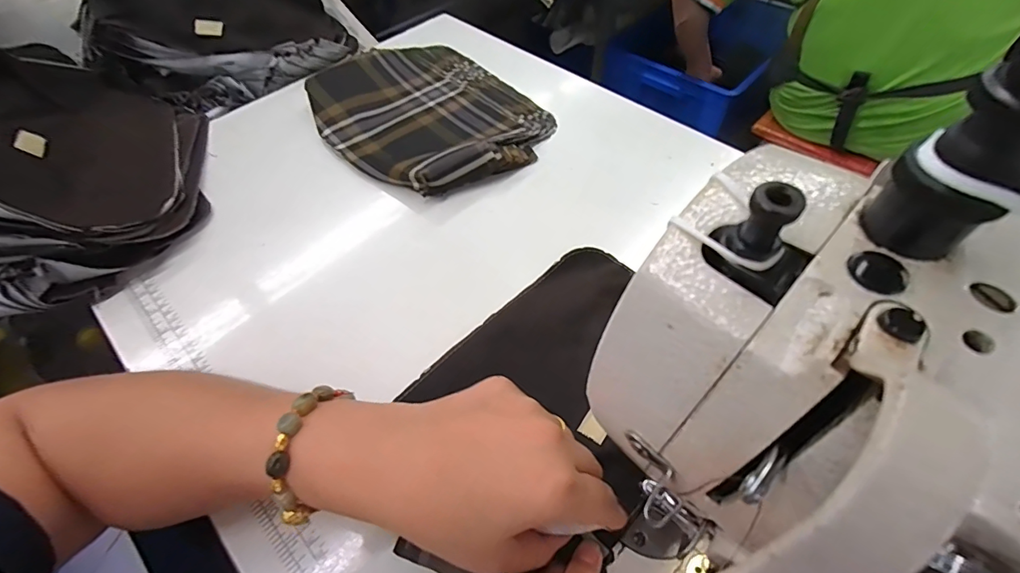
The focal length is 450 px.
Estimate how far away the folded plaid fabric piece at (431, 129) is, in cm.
49.0
